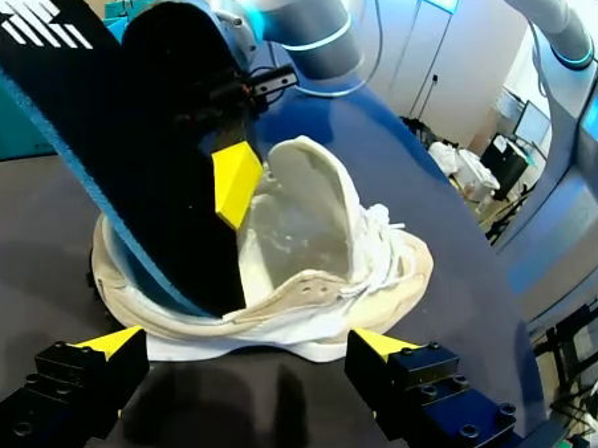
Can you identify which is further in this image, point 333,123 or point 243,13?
point 333,123

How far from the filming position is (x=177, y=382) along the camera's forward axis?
0.173 m

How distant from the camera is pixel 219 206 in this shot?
0.126 meters

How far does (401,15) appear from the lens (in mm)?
1627

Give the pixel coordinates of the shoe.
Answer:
[332,245]

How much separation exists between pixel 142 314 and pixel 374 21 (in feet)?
7.583

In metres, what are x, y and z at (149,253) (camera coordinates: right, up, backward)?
(-0.050, -0.010, -0.084)

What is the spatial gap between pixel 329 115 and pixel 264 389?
18.94 inches

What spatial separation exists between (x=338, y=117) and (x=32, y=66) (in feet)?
1.763

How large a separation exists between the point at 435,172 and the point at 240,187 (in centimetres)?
47.5

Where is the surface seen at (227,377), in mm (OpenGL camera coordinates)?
(-51, -119, -189)

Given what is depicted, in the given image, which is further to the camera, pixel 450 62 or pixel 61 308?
pixel 450 62

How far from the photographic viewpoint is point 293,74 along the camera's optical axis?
0.170m

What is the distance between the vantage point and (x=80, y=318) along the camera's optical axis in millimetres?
173

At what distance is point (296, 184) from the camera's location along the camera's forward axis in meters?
0.165

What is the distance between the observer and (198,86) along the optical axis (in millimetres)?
166

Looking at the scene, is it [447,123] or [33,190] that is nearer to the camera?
[33,190]

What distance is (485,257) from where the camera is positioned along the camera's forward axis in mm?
376
